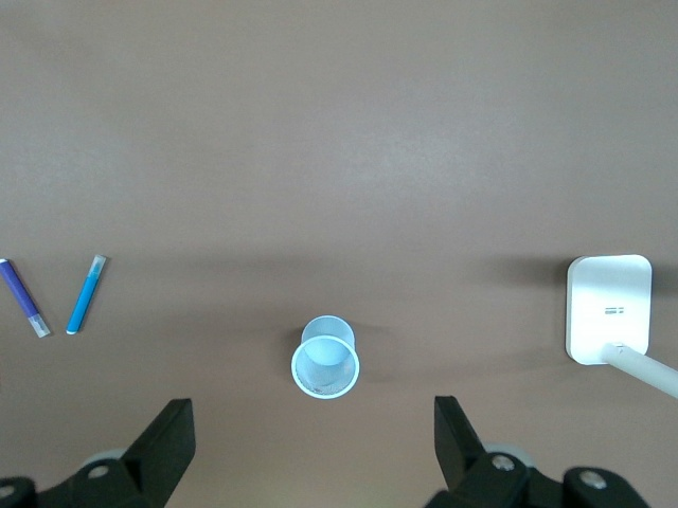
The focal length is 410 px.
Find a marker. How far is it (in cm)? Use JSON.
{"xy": [92, 277], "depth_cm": 62.0}
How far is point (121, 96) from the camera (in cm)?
59.2
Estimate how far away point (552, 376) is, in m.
0.645
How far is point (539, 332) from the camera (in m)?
0.635
